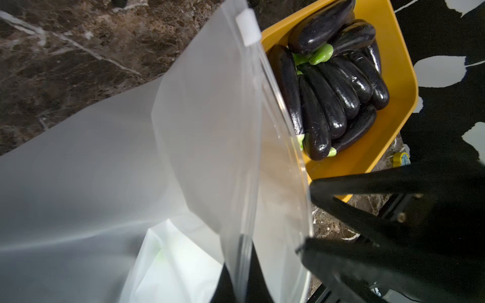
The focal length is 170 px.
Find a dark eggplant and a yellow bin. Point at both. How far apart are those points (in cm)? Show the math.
Dark eggplant: at (325, 96), depth ≈ 28.4 cm
Yellow bin: at (357, 159), depth ≈ 29.9 cm
Offset in the image plane ≈ 11.9 cm
Depth offset = 29.9 - 28.4 = 1.5 cm
Distance = √(offset in the image plane² + depth offset²) = √(11.9² + 1.5²) = 12.0 cm
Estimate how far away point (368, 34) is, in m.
0.304
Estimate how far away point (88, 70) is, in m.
0.195
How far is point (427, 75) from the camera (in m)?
0.424
